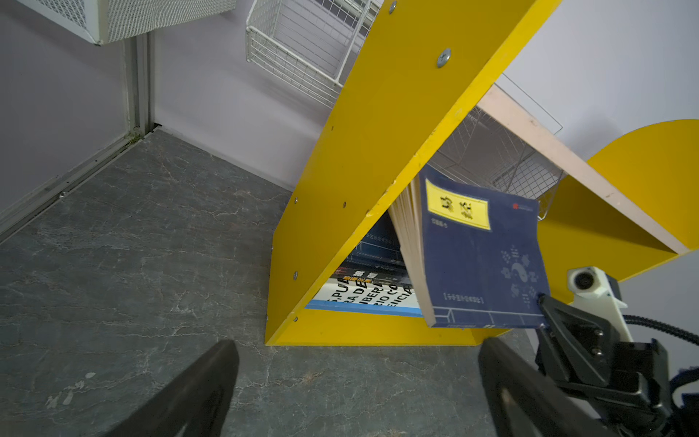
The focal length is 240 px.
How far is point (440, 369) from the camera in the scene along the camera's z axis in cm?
51.2

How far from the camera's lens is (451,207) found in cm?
23.9

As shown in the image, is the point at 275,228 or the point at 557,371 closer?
the point at 557,371

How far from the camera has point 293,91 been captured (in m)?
0.498

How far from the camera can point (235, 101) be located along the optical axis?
1.673 feet

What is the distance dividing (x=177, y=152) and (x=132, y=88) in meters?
0.127

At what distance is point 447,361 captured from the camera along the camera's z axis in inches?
21.11

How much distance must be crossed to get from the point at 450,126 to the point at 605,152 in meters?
0.527

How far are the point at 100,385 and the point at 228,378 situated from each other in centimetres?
32.0

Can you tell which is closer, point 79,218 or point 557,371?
point 557,371

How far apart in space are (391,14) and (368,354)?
473 millimetres

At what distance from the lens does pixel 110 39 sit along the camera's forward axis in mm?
192

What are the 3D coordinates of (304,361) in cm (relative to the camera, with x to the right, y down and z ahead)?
(-7.8, 21.7, 39.0)

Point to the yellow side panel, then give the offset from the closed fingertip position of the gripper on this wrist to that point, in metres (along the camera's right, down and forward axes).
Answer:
[378, 151], offset (0.021, -0.099, 0.107)

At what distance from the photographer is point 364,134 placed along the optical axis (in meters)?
0.231

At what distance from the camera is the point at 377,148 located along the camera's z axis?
0.204 meters

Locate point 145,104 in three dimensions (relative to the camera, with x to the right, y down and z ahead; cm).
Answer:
(-42.3, -21.0, 49.6)
